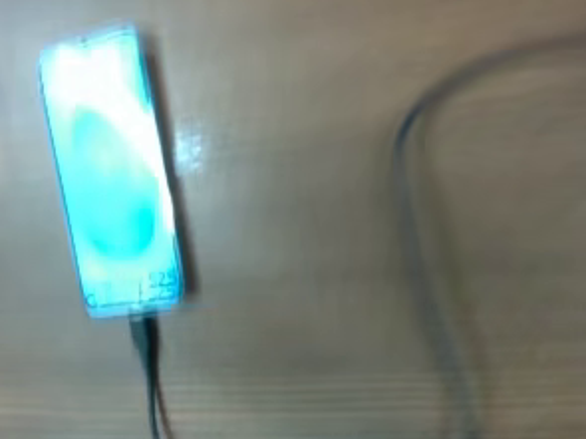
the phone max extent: 0.154 m
